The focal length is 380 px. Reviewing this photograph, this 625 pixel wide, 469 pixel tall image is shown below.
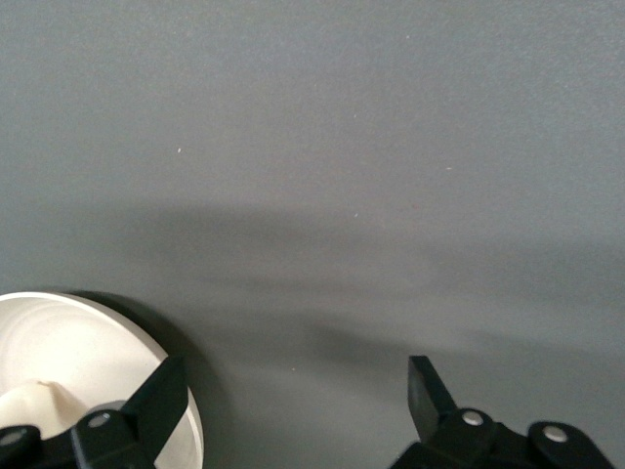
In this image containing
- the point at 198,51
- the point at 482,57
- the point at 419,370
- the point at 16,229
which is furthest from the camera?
the point at 16,229

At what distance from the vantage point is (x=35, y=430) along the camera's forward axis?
0.342 ft

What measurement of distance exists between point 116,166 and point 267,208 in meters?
0.099

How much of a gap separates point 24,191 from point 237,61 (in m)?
0.171

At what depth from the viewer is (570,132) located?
18.0 cm

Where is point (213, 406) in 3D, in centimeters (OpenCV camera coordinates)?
(-7.2, 12.1, 26.5)

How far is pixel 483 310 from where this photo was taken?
0.690 ft

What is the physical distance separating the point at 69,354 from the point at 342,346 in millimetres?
201

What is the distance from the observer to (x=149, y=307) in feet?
0.831

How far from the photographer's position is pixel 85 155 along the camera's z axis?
23.3cm

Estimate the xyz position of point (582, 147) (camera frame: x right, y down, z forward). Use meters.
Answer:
(0.129, -0.043, 0.180)

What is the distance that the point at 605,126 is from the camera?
17.7 centimetres

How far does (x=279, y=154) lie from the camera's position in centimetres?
21.0

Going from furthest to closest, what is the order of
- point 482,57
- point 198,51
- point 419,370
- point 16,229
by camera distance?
point 16,229 → point 198,51 → point 482,57 → point 419,370

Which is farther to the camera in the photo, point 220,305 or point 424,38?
point 220,305

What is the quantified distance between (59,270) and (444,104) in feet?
0.880

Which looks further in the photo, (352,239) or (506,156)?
(352,239)

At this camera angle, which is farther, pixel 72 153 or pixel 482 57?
pixel 72 153

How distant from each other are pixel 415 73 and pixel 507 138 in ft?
0.182

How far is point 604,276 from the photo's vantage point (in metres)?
0.194

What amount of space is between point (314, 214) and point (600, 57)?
15.3 centimetres

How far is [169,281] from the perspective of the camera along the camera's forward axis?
24.5 centimetres

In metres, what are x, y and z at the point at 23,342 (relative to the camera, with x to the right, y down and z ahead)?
(-0.215, 0.079, 0.276)
